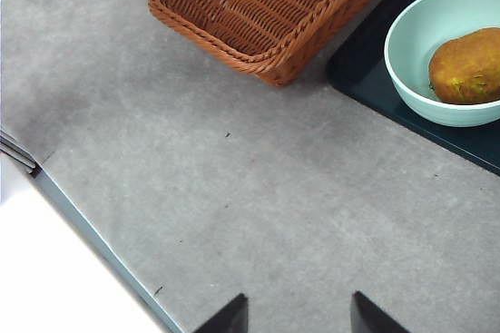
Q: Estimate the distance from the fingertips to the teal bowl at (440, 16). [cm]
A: 30.9 centimeters
